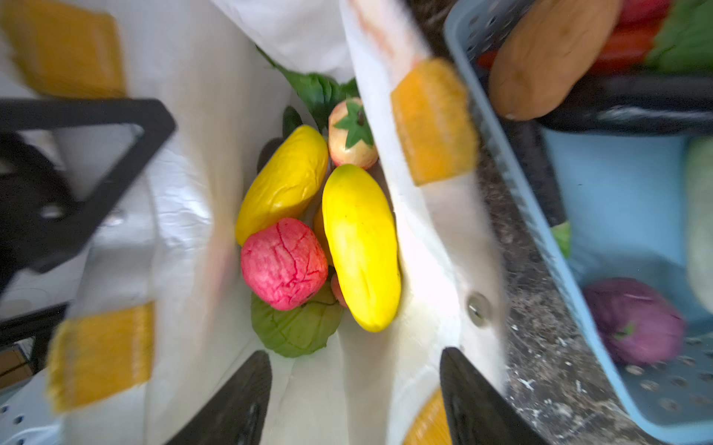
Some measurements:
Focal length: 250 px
Which side of the fingers is the eggplant seen at [644, 104] on, and how far over?
right: 196mm
Teleop check — nudging the hand 300mm forward, would it still be short of the eggplant seen at [644, 104]? Reply YES or NO.
NO
Need to align with the green calyx seen at [355, 122]: what's my horizontal and vertical correction?
right: 2mm, up: 63mm
Determine the left-right offset of the blue basket seen at [620, 177] from the fingertips.
right: 227mm
